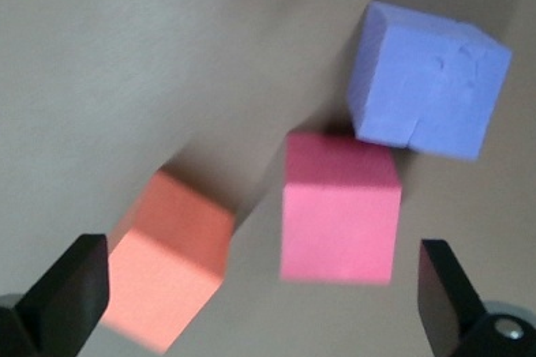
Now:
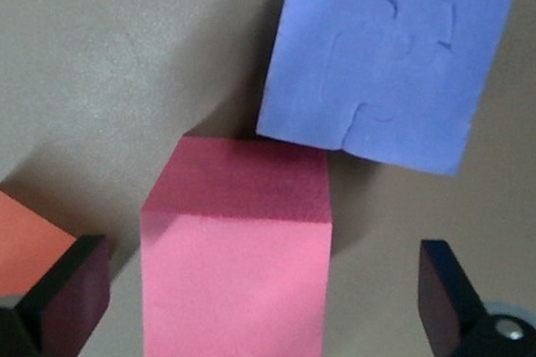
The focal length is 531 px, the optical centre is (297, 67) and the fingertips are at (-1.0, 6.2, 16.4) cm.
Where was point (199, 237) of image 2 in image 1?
[317, 199]
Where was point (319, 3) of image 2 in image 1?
[397, 60]
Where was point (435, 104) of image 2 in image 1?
[464, 119]
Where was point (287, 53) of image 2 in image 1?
[378, 89]
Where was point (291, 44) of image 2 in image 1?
[380, 84]
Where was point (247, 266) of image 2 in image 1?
[350, 216]
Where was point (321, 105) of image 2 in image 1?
[396, 120]
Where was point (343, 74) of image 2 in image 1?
[410, 102]
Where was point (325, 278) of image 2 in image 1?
[395, 223]
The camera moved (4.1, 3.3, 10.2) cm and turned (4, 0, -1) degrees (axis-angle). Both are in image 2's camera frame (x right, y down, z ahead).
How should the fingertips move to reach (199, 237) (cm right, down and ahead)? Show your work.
Same point in image 1: (317, 199)
Lens distortion: small
Corrected for the turn = (317, 199) rotated by (-4, 0, 1) degrees = (315, 239)
Shift in x = 315 - 199 = 116 px
Pixels from centre = 315 - 297 = 18 px
Depth = (focal length * move right - pixels from centre * move ahead) / shift = (531 * 4.1 - 18 * 10.2) / 116 = (2177.1 - 183.6) / 116 = 1993.5 / 116 = 17.2 cm
Right of the camera = (x - centre x) * depth / focal length = (199 - 297) * 17.2 / 531 = -3.2 cm
Down from the camera = (y - centre y) * depth / focal length = (237 - 67) * 17.2 / 531 = 5.5 cm
Offset = (right, down, depth) - fingertips = (-3.2, 5.5, 17.2) - (-1.0, 6.2, 16.4) = (-2.2, -0.7, 0.8) cm
Would closing now pinch that exact spot? maybe
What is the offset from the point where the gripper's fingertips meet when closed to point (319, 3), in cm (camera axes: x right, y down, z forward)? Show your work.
Same point in image 1: (397, 60)
Lens distortion: small
Corrected for the turn = (397, 60) rotated by (-4, 0, 1) degrees = (397, 99)
Shift in y = 99 - 3 = 96 px
Pixels from centre = 99 - 67 = 32 px
Depth = (focal length * move down - pixels from centre * move ahead) / shift = (531 * 3.3 - 32 * 10.2) / 96 = (1752.3 - 326.4) / 96 = 1425.9 / 96 = 14.9 cm
Right of the camera = (x - centre x) * depth / focal length = (319 - 297) * 14.9 / 531 = 0.6 cm
Down from the camera = (y - centre y) * depth / focal length = (3 - 67) * 14.9 / 531 = -1.8 cm
Offset = (right, down, depth) - fingertips = (0.6, -1.8, 14.9) - (-1.0, 6.2, 16.4) = (1.6, -8.0, -1.5) cm
Would closing now pinch that exact spot? no
